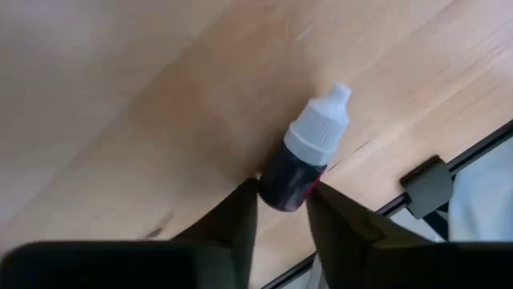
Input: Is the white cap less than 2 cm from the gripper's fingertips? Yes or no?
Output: No.
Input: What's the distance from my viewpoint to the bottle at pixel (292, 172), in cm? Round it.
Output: Approximately 9 cm.
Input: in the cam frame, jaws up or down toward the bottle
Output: Up.
